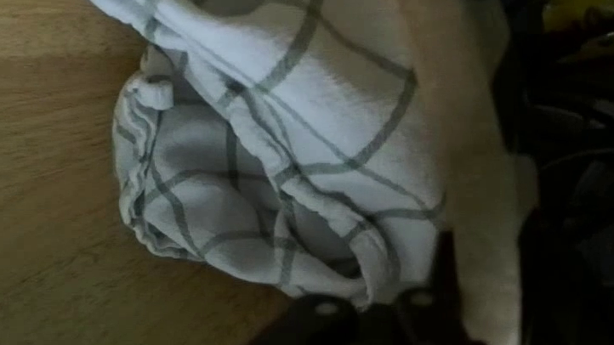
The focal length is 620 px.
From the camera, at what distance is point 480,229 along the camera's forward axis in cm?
12.9

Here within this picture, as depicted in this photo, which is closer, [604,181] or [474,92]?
[474,92]

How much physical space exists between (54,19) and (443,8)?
226mm

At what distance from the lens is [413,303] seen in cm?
12.4

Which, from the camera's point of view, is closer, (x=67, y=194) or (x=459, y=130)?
(x=459, y=130)

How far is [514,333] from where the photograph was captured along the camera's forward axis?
13.2 cm

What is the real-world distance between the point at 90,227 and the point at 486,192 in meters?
0.227

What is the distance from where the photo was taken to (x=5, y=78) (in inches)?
11.56

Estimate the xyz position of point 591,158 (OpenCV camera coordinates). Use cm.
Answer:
(16.2, -0.8, 34.0)

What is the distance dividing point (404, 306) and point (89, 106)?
232 mm

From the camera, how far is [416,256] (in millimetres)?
187

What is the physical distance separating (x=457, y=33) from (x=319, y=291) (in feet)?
0.397

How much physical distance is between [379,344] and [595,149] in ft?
0.863

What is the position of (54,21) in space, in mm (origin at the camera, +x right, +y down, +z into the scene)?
(-110, -66, 296)

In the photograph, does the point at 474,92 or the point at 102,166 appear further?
the point at 102,166

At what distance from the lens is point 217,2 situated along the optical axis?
0.197 m

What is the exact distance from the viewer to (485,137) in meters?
0.124

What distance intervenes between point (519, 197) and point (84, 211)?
23.4 cm

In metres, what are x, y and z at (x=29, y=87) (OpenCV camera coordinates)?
(-0.123, -0.037, 0.299)

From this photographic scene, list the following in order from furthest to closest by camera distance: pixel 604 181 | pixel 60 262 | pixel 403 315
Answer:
pixel 604 181 > pixel 60 262 > pixel 403 315

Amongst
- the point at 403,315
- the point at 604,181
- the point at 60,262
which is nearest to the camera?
the point at 403,315

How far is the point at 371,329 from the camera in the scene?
4.80 inches

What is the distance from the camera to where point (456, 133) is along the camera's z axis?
12.6 centimetres
